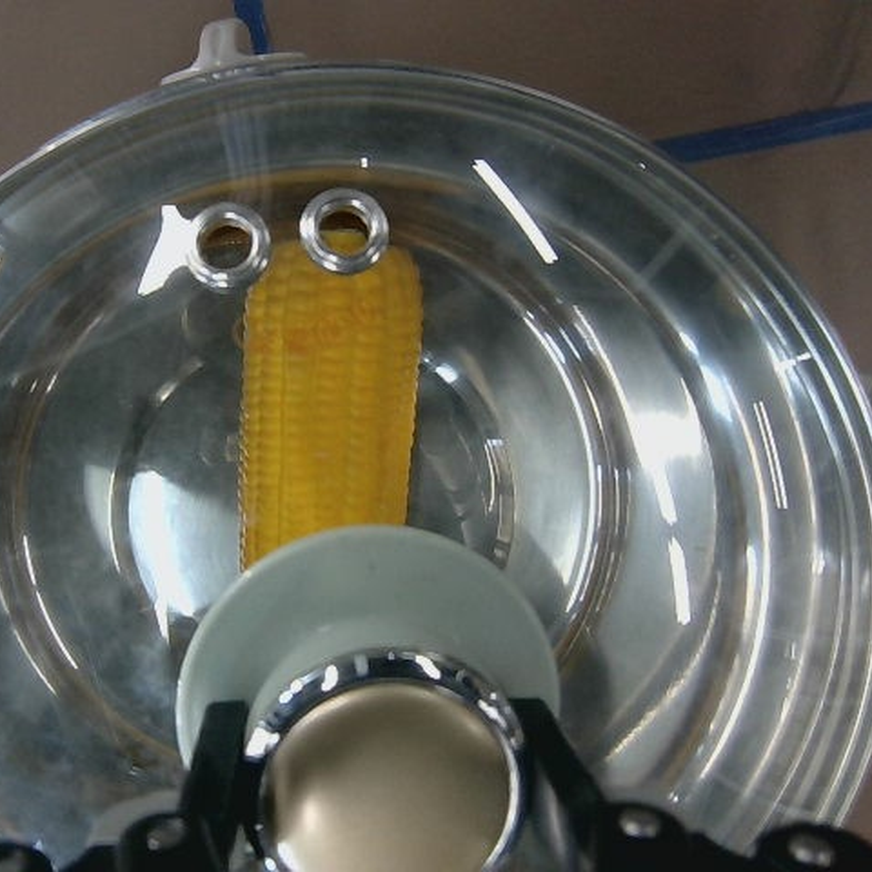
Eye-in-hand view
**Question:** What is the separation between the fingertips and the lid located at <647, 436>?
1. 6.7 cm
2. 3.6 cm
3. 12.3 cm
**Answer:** 3

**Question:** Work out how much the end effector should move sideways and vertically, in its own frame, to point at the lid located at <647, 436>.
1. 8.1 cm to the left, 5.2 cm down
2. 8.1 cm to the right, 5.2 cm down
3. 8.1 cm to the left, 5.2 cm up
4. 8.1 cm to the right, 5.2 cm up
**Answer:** 4

